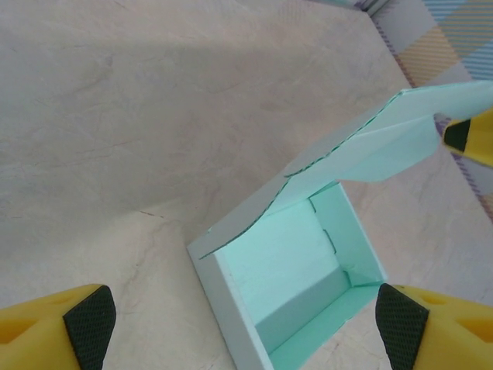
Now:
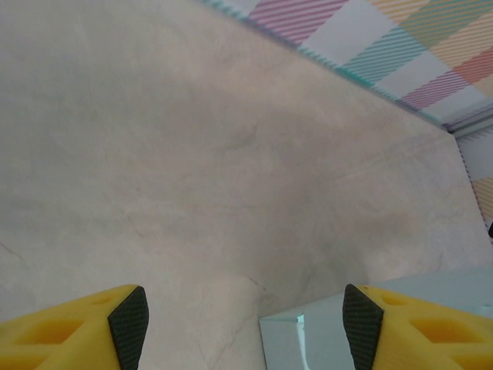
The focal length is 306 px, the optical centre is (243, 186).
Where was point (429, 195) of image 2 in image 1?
[345, 79]
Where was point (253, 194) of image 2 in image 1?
[125, 129]
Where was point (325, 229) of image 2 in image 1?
[223, 142]
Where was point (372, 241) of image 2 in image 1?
[284, 140]
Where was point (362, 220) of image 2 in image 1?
[268, 122]
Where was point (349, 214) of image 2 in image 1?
[251, 120]
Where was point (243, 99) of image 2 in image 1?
[86, 34]
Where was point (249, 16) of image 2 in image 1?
out of view
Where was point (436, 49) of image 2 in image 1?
out of view
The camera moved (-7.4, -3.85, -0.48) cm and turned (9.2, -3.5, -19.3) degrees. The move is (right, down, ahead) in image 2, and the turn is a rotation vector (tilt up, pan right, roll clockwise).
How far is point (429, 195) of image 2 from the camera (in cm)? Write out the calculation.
Same point in image 1: (345, 79)
Lens distortion: small
Corrected for the turn = (345, 79) rotated by (-9.2, 3.5, 19.3) degrees = (384, 171)
Parallax in x = 384 − 429 = -45 px
Pixels from centre = 384 − 243 = 141 px
Depth = (focal length × move right − pixels from centre × move ahead) ÷ parallax = (306 × (-7.4) − 141 × (-0.48)) ÷ (-45) = (-2264.4 − (-67.68)) ÷ (-45) = -2196.72 ÷ (-45) = 48.8 cm
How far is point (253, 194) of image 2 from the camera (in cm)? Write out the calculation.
Same point in image 1: (125, 129)
Lens distortion: small
Corrected for the turn = (125, 129) rotated by (-9.2, 3.5, 19.3) degrees = (165, 148)
Parallax in x = 165 − 253 = -88 px
Pixels from centre = 165 − 243 = -78 px
Depth = (focal length × move right − pixels from centre × move ahead) ÷ parallax = (306 × (-7.4) − (-78) × (-0.48)) ÷ (-88) = (-2264.4 − 37.44) ÷ (-88) = -2301.84 ÷ (-88) = 26.2 cm
